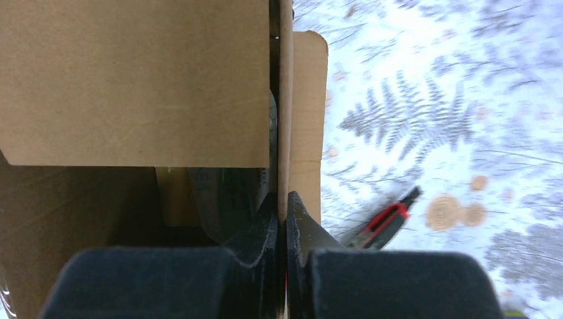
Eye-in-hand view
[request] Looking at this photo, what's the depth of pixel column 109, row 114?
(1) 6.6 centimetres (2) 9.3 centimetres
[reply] 2
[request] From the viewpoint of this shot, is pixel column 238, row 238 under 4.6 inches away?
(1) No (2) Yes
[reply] 2
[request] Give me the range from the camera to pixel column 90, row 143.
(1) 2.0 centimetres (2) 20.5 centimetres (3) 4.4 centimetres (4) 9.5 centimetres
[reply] 4
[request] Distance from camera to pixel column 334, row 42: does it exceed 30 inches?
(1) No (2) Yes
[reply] 1
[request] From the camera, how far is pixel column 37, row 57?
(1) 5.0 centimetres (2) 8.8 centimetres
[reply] 2
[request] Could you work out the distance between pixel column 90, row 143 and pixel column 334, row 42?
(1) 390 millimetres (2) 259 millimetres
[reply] 2
